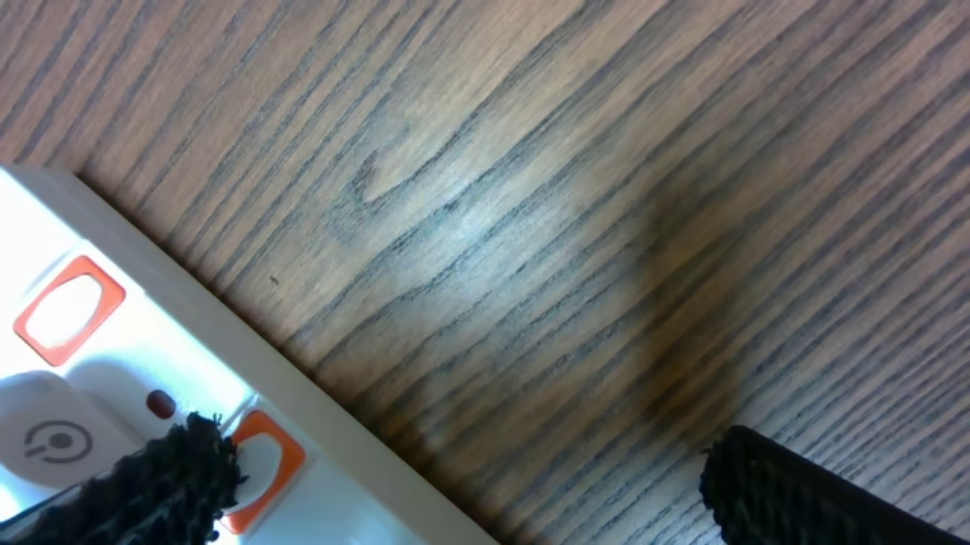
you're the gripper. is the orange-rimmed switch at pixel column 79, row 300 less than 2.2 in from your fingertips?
no

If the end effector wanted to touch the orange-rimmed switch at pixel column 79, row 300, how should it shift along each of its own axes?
left: 3.5 in, up: 0.8 in, forward: 0.9 in

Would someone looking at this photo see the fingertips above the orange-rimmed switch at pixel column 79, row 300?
no

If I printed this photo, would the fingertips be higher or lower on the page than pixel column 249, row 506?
higher

